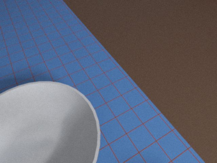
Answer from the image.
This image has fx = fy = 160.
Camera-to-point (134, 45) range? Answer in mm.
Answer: 1424
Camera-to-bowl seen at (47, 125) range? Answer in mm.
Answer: 220
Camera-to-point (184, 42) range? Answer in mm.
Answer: 1437
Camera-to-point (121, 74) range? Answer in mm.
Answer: 279
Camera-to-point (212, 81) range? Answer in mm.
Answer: 1166
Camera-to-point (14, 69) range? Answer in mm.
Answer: 290
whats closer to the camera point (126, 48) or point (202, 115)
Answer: point (202, 115)
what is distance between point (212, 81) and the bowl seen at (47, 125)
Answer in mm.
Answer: 1257
